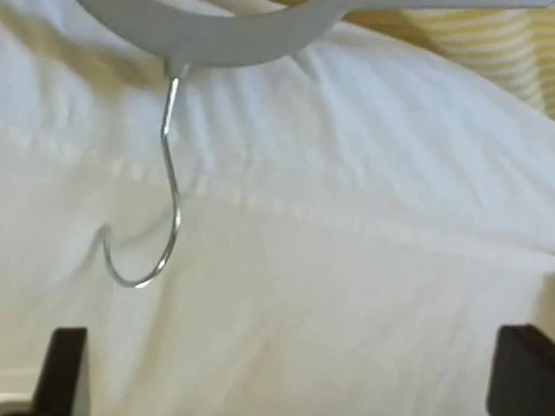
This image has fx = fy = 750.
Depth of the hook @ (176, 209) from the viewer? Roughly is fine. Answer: Maybe 0.29 meters.
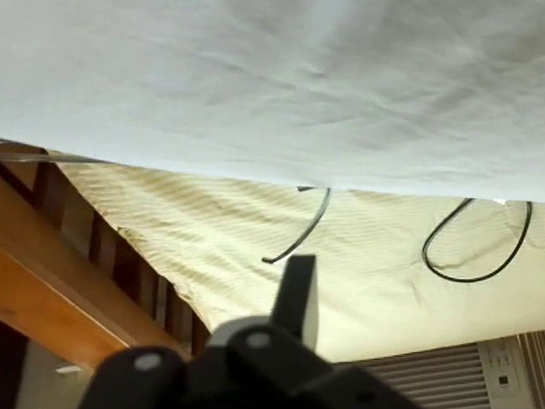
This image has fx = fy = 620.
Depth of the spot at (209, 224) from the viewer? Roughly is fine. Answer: Maybe 0.58 meters.
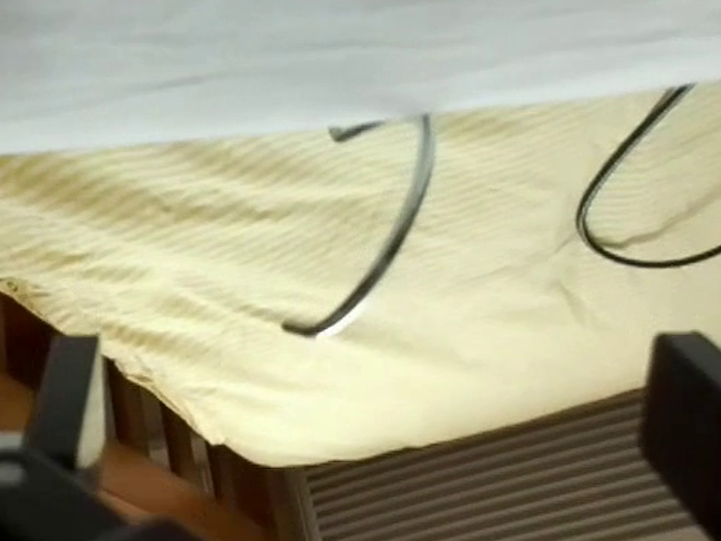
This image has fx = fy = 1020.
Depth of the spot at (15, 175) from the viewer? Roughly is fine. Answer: Maybe 0.39 meters.
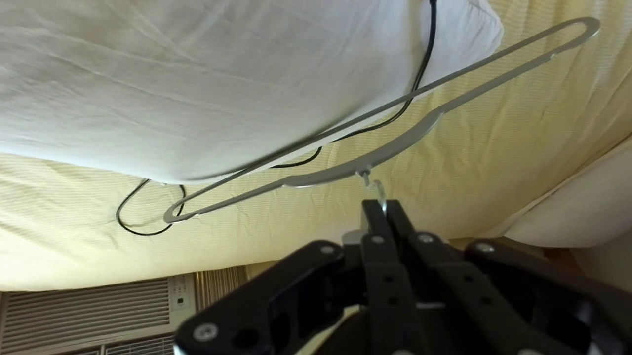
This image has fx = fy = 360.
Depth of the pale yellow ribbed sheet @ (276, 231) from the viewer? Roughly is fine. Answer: Maybe 0.95 meters.
